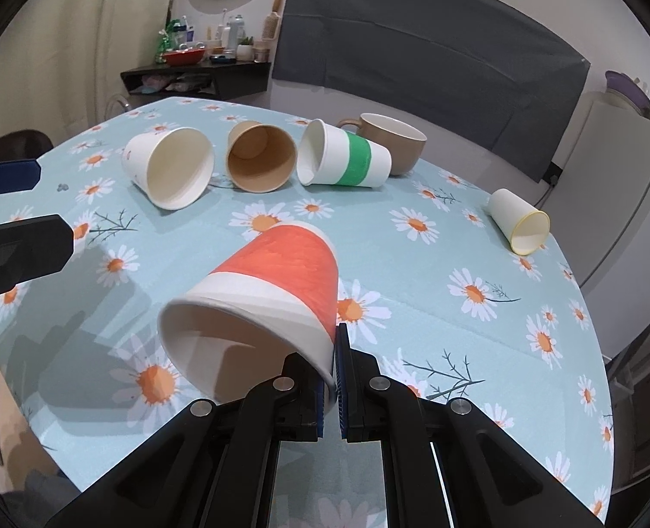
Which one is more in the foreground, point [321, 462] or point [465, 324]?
point [321, 462]

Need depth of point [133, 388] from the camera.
10.7 cm

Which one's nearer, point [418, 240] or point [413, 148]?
point [418, 240]

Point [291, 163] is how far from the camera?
25.4 cm

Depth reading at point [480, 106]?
69.5 cm

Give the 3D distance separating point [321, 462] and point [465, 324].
15.5 cm

